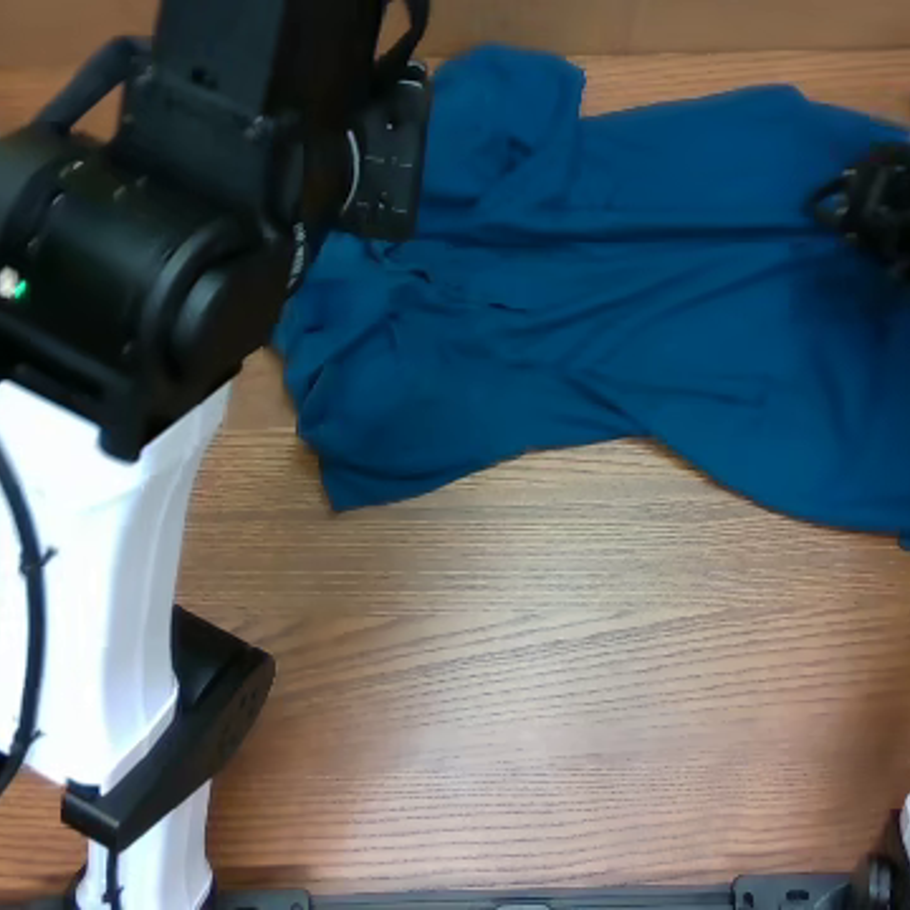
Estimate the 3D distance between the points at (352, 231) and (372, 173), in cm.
2.6
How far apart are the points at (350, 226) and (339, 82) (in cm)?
12.7
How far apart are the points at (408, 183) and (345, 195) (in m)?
0.05
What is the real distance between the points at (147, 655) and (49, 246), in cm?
18.0
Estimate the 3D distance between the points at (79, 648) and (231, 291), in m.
0.15
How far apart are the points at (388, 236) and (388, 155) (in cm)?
3.4
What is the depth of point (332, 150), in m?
0.41
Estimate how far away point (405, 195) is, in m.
0.47
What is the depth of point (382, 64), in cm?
47.2
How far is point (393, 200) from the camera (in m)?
0.47
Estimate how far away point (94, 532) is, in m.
0.35
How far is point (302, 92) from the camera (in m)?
0.35
